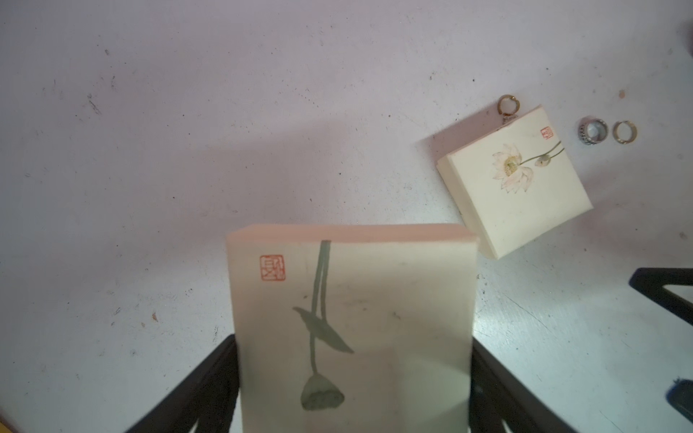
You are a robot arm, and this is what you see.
Quick one: depth of the charm at x=508, y=104? No need to be exact. Answer: Its depth is about 23 centimeters.
checking depth order, the spot at x=63, y=131 or the cream lid at x=348, y=300 nearer the camera? Answer: The nearer one is the cream lid at x=348, y=300.
what is distance of the spot at x=80, y=264 to the camera
No need to be exact. Answer: 22 centimeters from the camera.
distance camera the spot at x=89, y=121
No need to be exact. Answer: I'd say 23 centimeters.
depth from camera for the spot at x=607, y=131
No need to be exact. Answer: Depth: 23 centimeters.
How far does the camera sit from the spot at x=277, y=201? No need to be exact. Answer: About 23 centimeters from the camera.
The spot at x=281, y=341 vs the spot at x=109, y=234: is the first one farther from the camera? (Y/N) Answer: N
